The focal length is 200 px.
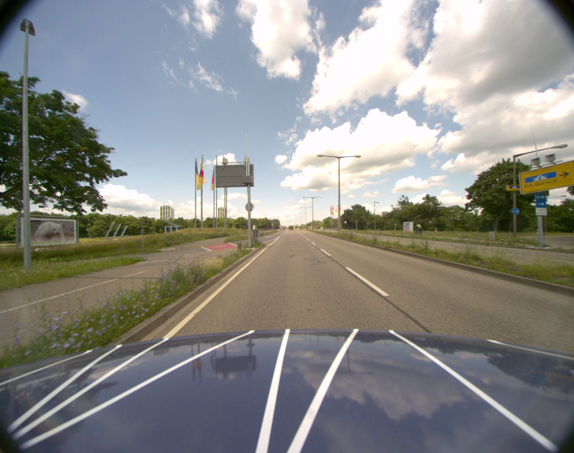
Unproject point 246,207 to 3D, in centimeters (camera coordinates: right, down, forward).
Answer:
(-280, -145, 1357)

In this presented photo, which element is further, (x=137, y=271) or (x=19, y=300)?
(x=137, y=271)

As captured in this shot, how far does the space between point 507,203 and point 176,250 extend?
183 feet

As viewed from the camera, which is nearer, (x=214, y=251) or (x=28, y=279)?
(x=28, y=279)

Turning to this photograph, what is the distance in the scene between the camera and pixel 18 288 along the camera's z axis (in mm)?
4878

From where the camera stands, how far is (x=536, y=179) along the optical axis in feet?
40.0

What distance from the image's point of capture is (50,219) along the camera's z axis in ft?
127

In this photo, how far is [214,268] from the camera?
670cm

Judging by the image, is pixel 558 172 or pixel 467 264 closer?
pixel 467 264

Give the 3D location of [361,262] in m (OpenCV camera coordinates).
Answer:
(3.22, 1.47, 8.82)

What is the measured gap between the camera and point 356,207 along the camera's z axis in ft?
250

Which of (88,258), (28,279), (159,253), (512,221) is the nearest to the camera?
(28,279)

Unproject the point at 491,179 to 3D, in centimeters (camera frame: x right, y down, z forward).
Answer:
(3821, -925, 3793)

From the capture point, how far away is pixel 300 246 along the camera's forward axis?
1578 centimetres

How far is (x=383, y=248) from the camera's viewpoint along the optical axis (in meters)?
11.6

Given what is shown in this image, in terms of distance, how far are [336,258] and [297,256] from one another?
2.27m

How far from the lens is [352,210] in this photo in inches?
2964

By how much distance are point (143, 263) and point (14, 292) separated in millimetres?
5496

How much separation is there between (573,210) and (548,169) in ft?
310

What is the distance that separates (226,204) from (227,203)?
3503mm

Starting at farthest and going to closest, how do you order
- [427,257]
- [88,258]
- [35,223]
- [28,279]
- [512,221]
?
[512,221]
[35,223]
[88,258]
[427,257]
[28,279]

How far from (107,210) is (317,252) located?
1766cm

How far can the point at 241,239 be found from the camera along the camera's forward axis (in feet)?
94.2
